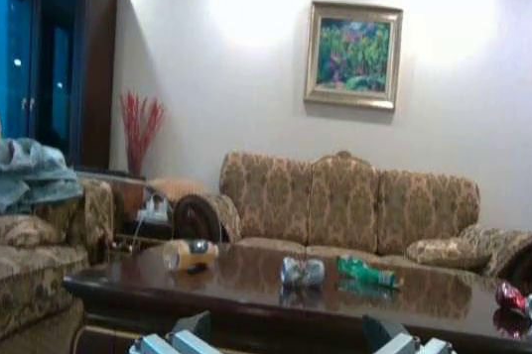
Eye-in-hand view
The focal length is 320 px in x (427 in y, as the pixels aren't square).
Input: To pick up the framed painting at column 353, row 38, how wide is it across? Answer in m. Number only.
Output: 0.780
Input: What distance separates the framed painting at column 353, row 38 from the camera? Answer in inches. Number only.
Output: 111.0
